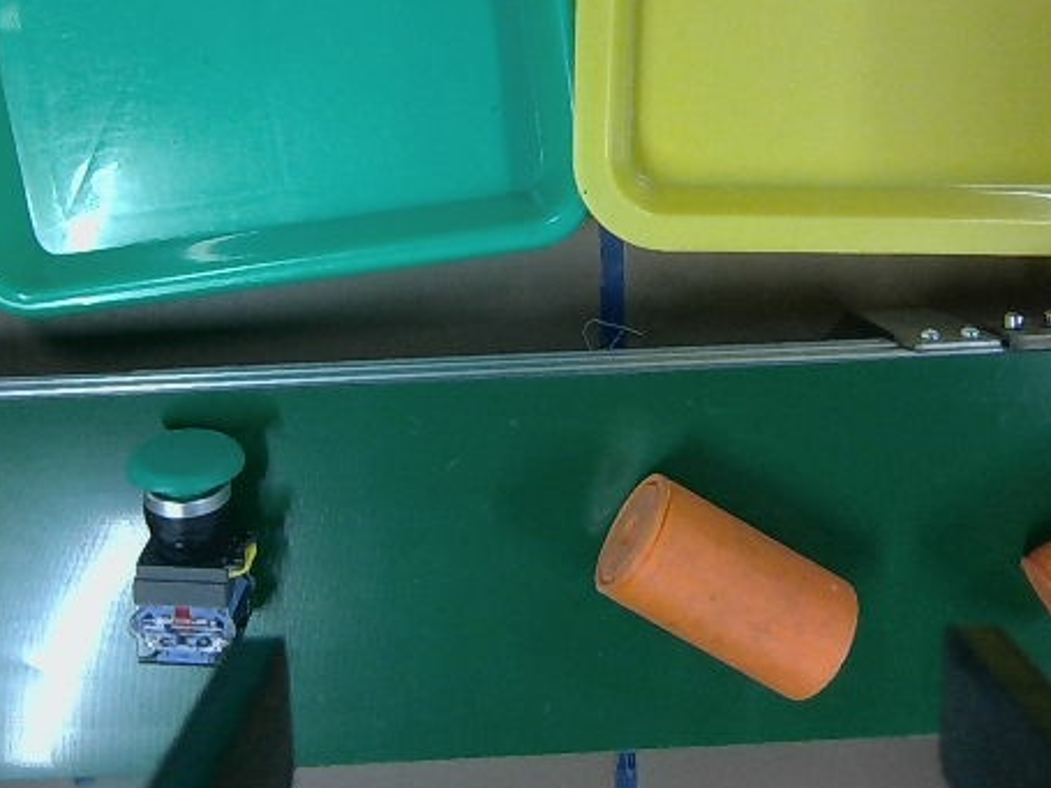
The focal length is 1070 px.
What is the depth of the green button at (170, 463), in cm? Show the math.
Actual size ≈ 3.8 cm
Edges: (130, 463), (243, 463)
Size in the image = 243 - 130 = 113 px
Distance = focal length × actual size / size in the image = 1070 × 3.8 / 113 = 36.0 cm
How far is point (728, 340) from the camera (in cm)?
45.1
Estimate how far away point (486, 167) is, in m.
0.434
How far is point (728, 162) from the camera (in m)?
0.435
